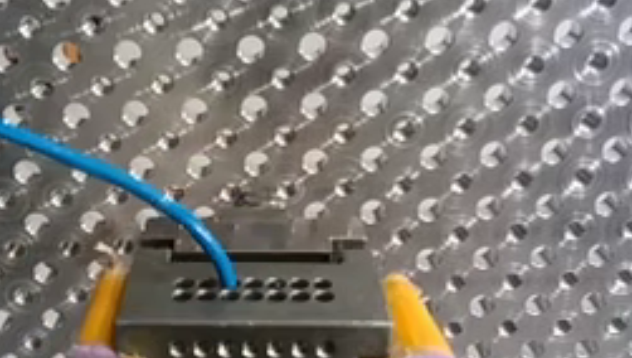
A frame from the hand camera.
The distance from the point at column 195, row 210 to the table at column 524, row 51 is 0.127m.
The table at column 524, row 51 lies at roughly 0.262m from the camera.
The z-distance from the camera to the point at column 562, row 28 is 0.262m.
The 3D distance between the point at column 537, row 228 and the point at column 411, row 97 comes to 0.070m.
The camera sees the point at column 245, row 150 at a depth of 0.268m.
